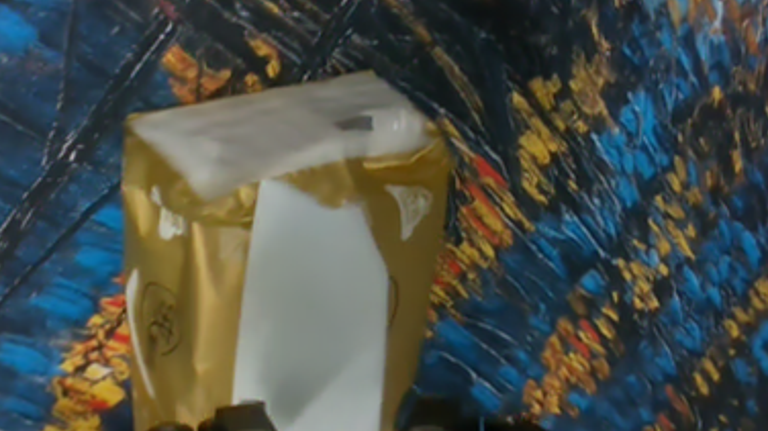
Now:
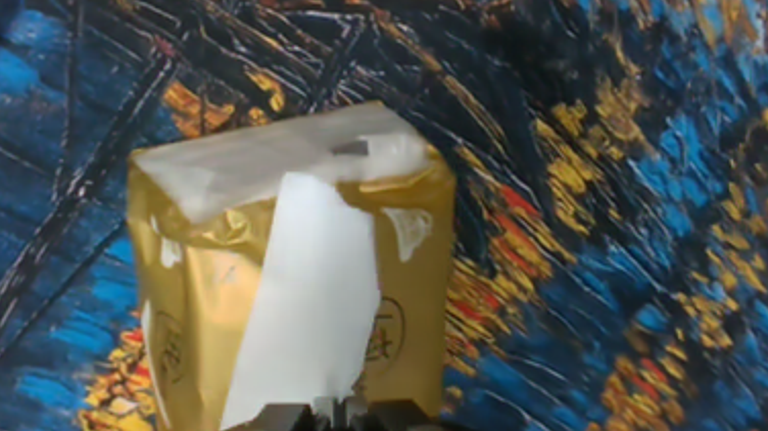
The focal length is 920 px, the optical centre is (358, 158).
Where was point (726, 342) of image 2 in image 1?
[654, 304]
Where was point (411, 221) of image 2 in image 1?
[413, 199]
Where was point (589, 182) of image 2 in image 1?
[553, 154]
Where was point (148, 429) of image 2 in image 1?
[120, 394]
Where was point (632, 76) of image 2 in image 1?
[602, 52]
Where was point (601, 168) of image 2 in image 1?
[566, 141]
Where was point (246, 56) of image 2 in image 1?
[246, 20]
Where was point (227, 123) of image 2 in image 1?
[223, 89]
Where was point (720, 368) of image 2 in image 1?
[646, 329]
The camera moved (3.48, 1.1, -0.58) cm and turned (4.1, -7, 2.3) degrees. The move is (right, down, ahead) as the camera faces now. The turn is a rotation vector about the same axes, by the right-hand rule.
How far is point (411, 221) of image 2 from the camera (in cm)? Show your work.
Same point in image 1: (413, 199)
Lens distortion: small
Without the rotation = (413, 199) rotated by (-4.1, 7, -2.3) degrees = (531, 262)
Disparity in x = 531 - 411 = 120 px
Pixels from centre = 531 - 358 = 173 px
Depth = (focal length · move right - pixels from centre · move ahead) / disparity = (920 · 3.48 - 173 · (-0.58)) / 120 = (3201.6 - (-100.34)) / 120 = 3301.94 / 120 = 27.5 cm
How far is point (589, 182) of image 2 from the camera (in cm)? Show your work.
Same point in image 1: (553, 154)
Lens distortion: small
Without the rotation = (553, 154) rotated by (-4.1, 7, -2.3) degrees = (676, 211)
Disparity in x = 676 - 589 = 87 px
Pixels from centre = 676 - 358 = 318 px
Depth = (focal length · move right - pixels from centre · move ahead) / disparity = (920 · 3.48 - 318 · (-0.58)) / 87 = (3201.6 - (-184.44)) / 87 = 3386.04 / 87 = 38.9 cm
